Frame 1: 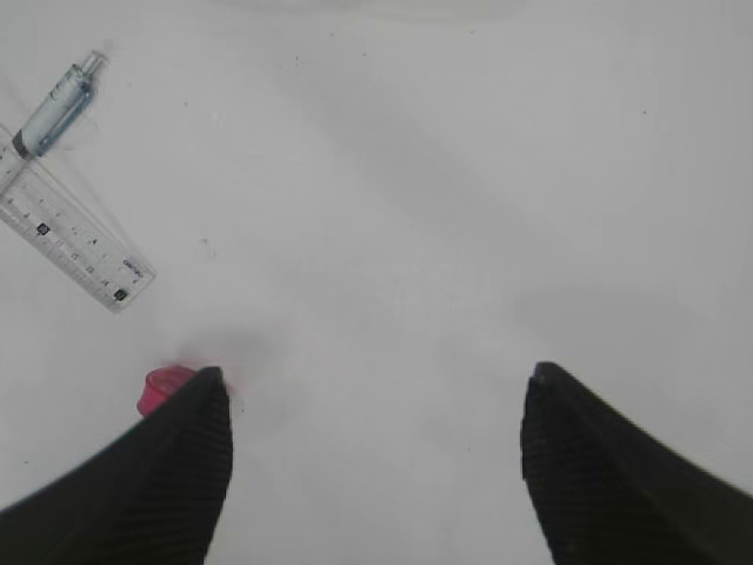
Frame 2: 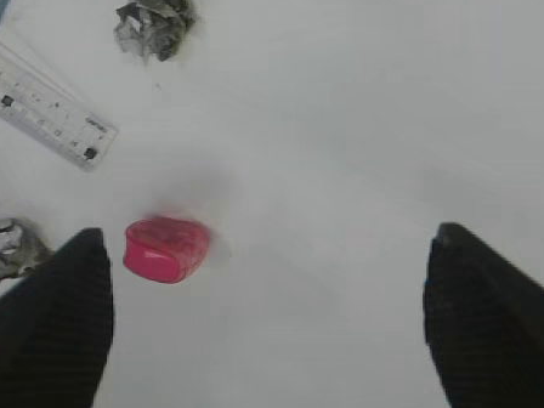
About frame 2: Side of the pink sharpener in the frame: left.
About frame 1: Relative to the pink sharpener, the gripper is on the right.
